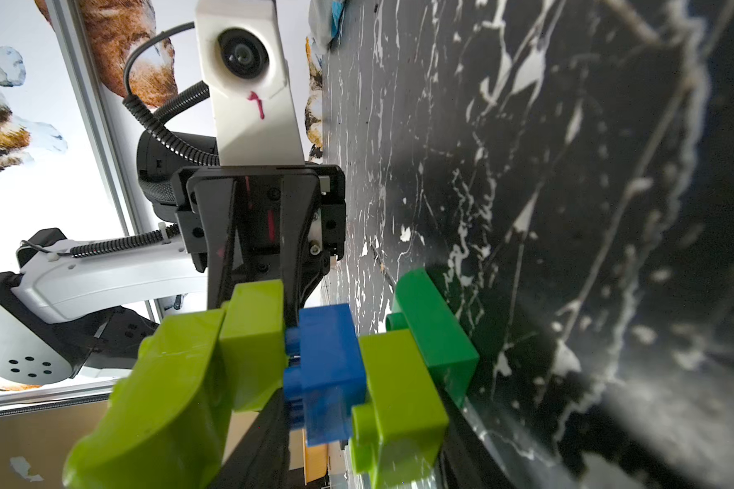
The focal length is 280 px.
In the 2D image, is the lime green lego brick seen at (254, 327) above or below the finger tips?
above
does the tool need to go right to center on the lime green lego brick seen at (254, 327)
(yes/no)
no
